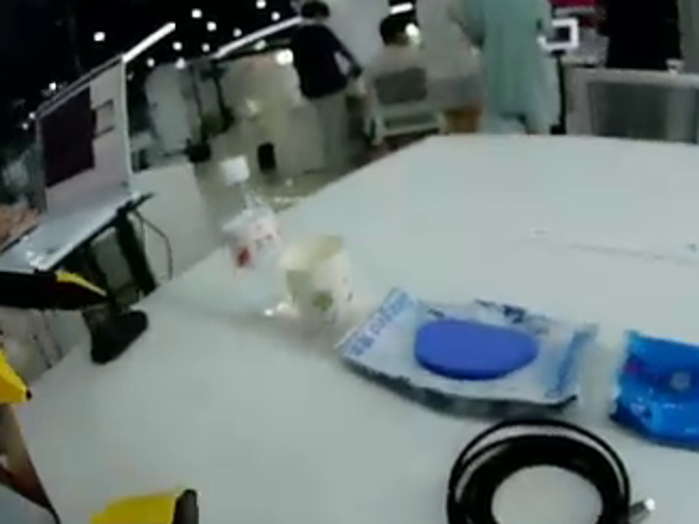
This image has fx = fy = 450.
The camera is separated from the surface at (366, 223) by 710 mm.
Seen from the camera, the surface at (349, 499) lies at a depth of 263 mm.
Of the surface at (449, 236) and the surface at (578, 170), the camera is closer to the surface at (449, 236).
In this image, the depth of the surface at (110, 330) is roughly 538 mm.
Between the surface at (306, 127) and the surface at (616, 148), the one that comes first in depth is the surface at (616, 148).
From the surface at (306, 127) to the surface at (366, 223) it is 3907 mm.
